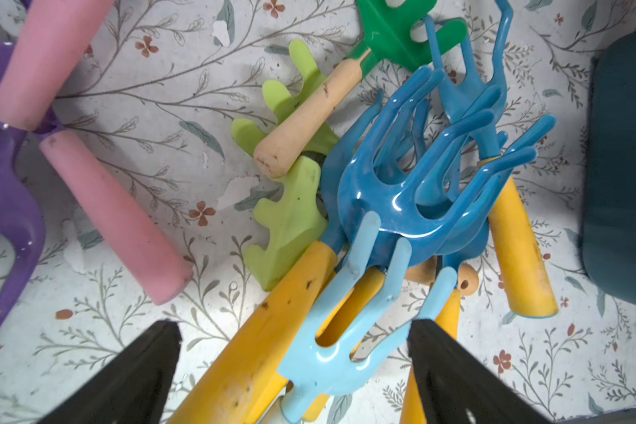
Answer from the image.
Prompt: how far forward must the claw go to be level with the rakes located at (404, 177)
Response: 7.7 cm

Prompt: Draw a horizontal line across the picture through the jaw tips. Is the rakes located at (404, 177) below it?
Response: no

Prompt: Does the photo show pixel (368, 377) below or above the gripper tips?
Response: below

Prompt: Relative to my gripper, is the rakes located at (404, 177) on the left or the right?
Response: right

